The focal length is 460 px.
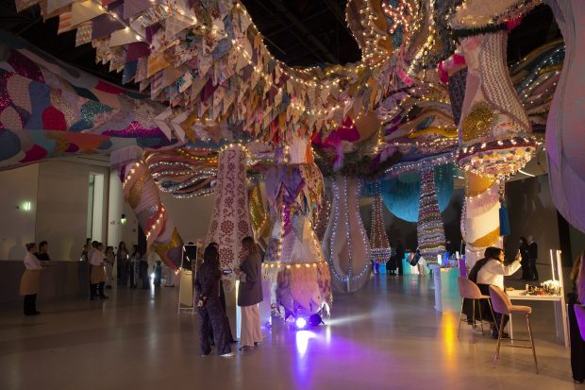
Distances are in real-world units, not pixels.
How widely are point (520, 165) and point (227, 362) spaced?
323 centimetres

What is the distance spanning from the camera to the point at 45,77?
570cm

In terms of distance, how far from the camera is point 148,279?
12.6m

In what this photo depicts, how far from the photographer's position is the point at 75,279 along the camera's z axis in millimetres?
10977

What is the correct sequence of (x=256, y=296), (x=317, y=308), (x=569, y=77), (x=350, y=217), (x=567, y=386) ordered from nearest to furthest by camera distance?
(x=569, y=77), (x=567, y=386), (x=256, y=296), (x=317, y=308), (x=350, y=217)

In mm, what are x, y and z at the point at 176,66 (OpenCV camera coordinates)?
(-933, -1036, 3715)

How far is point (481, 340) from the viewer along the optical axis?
203 inches

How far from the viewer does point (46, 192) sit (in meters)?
11.7

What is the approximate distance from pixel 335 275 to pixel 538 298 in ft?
16.0

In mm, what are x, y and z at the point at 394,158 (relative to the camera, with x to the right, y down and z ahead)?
(2132, -766, 9586)

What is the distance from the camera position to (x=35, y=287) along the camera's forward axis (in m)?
7.84

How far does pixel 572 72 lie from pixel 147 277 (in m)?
12.3

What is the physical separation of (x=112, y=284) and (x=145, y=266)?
1900mm

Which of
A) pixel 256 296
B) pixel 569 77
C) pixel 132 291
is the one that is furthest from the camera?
pixel 132 291

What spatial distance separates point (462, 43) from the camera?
443 centimetres

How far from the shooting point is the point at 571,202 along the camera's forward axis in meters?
1.53

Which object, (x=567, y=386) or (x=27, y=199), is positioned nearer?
(x=567, y=386)

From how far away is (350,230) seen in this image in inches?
365

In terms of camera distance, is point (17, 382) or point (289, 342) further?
point (289, 342)

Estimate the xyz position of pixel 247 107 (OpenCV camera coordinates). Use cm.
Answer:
(-46, -90, 474)

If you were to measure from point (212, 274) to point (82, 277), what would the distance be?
7.77m

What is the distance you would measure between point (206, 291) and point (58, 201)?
29.4 feet
